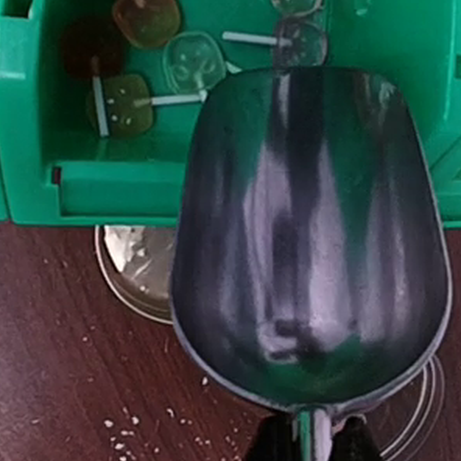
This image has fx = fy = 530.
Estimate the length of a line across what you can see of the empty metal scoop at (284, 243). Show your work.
Real span ≈ 5.5 cm
Edges: (176, 243), (444, 243)
Span in the image = 444 − 176 = 268 px
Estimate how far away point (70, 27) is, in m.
0.160
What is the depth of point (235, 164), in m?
0.108
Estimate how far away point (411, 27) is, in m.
0.156
